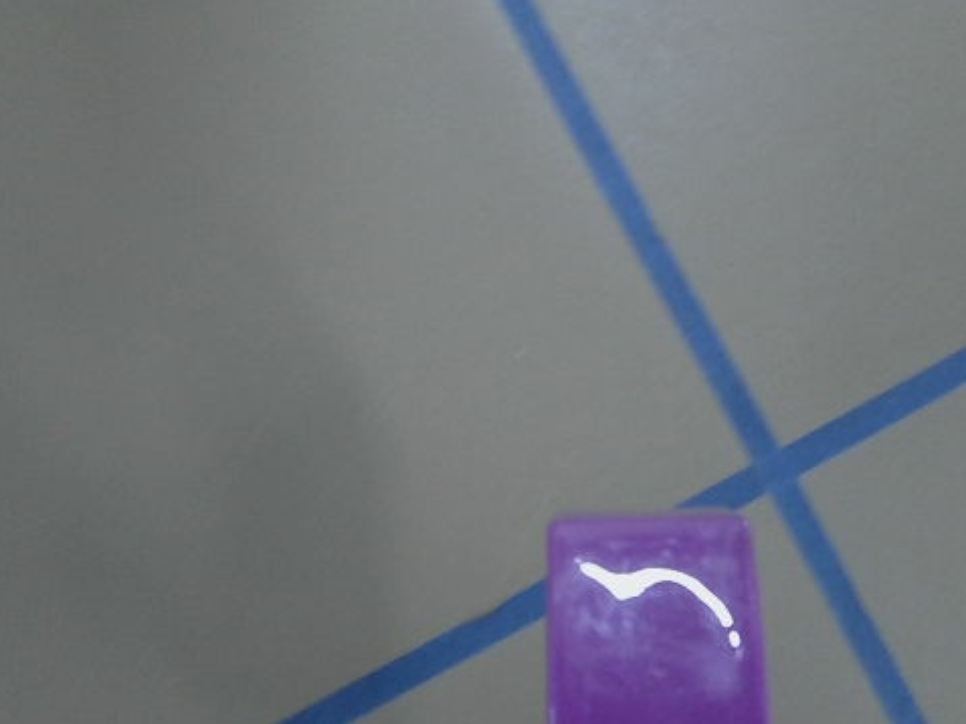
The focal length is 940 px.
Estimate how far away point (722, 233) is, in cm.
29.1
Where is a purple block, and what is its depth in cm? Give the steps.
Pixel: (657, 686)
Opposite edges: (551, 709), (767, 707)
Apparent size = sqrt((767 - 551)^2 + (709 - 707)^2) = 216 px
True size: about 3.1 cm
Depth = focal length * true size / apparent size = 940 * 3.1 / 216 = 13.5 cm
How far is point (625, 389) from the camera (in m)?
0.28
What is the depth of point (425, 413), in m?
0.28
